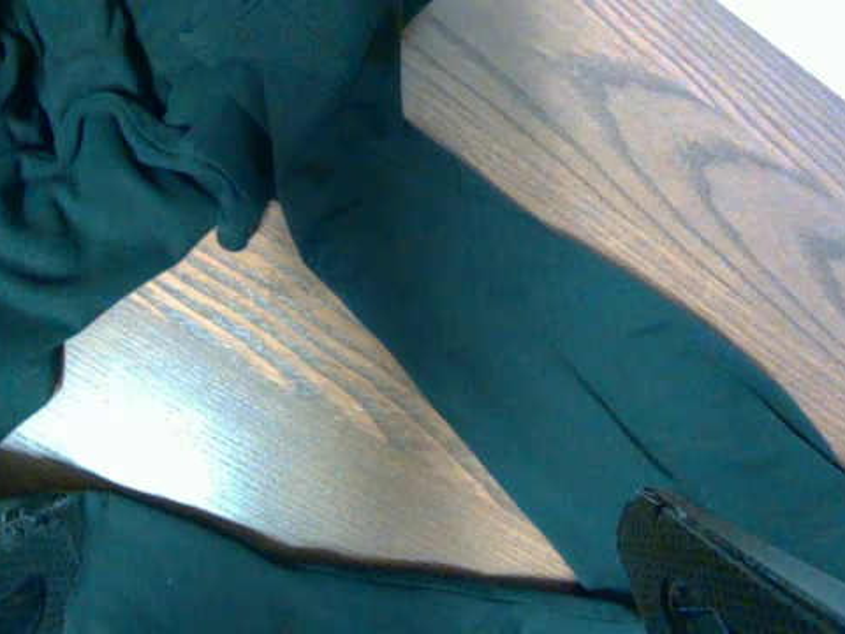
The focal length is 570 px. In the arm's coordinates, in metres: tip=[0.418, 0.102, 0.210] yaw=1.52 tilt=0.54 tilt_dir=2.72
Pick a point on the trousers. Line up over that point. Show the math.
Trousers: at (34, 140)
Spot straight below the gripper: (264, 397)
Offset right in the image ≈ -0.110 m
Offset up in the image ≈ 0.122 m
Image right, in the arm's axes = (cos(yaw), sin(yaw)) = (cos(1.52), sin(1.52)) = (0.051, 0.999)
Image up, in the arm's axes = (-sin(yaw), cos(yaw)) = (-0.999, 0.051)
Move = offset right * image right + offset up * image up = -0.110 * (0.051, 0.999) + 0.122 * (-0.999, 0.051) = (-0.127, -0.104) m
Target = tip + move = (0.418, 0.102) + (-0.127, -0.104) = (0.291, -0.002) m
Length of the move = sqrt((-0.127)^2 + (-0.104)^2) = 0.164 m
Lined up to begin with (within 0.02 m)? 0.164 >= 0.02, so no
